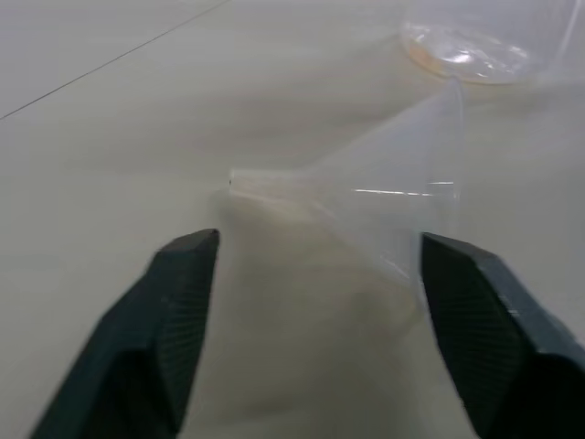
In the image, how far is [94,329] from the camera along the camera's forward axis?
63 mm

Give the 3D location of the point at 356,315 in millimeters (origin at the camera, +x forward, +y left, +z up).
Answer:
(98, -17, -25)

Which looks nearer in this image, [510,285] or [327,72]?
[510,285]

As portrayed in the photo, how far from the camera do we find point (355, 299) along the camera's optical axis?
0.101 metres

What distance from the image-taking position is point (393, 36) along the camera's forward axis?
0.222 meters

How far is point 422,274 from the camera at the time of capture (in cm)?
9.1

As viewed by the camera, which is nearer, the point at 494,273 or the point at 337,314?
the point at 494,273

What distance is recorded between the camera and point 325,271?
107mm

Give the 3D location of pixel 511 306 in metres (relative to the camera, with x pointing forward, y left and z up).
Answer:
(0.062, -0.038, -0.015)

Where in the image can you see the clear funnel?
(384, 197)

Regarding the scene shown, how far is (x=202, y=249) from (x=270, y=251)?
0.035m

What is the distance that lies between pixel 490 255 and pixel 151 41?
0.697 ft

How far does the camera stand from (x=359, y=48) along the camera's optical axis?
21.2 centimetres

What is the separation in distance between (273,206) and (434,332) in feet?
0.209

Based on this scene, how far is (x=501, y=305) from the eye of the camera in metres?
0.063

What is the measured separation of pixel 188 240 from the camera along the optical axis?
0.085m

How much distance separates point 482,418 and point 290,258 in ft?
0.206
